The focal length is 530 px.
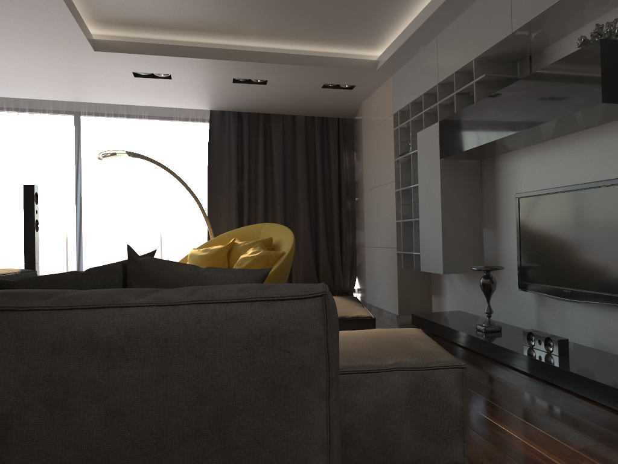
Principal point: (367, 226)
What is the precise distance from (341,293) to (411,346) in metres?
5.86

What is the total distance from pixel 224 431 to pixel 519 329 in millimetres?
2967

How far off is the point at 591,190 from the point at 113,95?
531 centimetres

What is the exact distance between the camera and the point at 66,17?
394 cm

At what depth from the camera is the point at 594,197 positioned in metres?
3.03

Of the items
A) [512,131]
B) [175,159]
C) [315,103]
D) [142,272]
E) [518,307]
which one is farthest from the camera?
[175,159]

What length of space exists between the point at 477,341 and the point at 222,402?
2571mm

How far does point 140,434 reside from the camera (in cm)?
136

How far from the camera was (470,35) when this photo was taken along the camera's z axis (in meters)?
3.90

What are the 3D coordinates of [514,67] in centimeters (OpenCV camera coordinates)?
(110, -118, 395)

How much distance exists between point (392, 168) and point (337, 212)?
2.10 m

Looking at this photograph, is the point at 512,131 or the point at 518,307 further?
the point at 518,307

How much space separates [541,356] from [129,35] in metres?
4.35

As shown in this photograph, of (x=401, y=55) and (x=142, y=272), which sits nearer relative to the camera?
(x=142, y=272)

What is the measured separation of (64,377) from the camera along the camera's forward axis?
1.36 meters

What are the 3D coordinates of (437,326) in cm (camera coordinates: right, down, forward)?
(57, 81, 432)

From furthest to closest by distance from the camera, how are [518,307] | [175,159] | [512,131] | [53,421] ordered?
1. [175,159]
2. [518,307]
3. [512,131]
4. [53,421]

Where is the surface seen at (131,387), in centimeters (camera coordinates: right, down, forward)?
(-61, 42, 138)

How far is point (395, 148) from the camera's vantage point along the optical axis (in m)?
5.55

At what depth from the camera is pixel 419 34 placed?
4422 mm

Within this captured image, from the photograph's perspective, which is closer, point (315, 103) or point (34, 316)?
point (34, 316)

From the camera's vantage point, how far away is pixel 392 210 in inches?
222

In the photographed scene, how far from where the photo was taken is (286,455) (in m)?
1.43
